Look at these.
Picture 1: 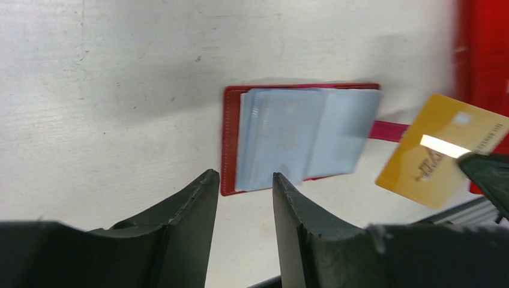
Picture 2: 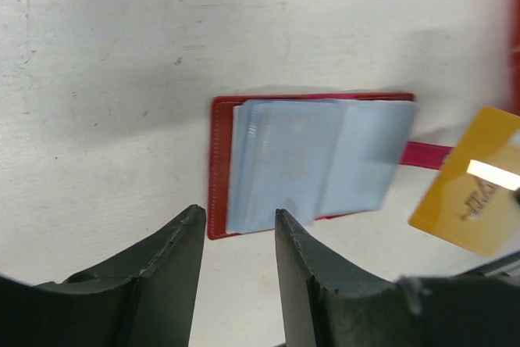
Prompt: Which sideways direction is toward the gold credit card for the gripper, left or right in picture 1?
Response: right

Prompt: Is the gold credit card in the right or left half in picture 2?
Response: right

